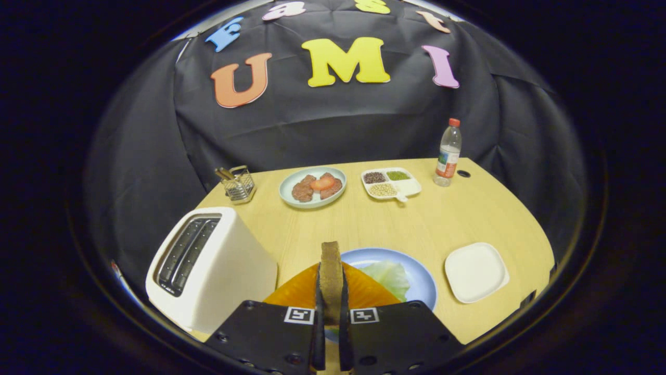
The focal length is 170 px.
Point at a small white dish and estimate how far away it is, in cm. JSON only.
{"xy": [315, 171], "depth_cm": 56.8}
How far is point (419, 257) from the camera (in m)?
0.264
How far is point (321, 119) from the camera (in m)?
0.655
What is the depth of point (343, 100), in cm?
61.4
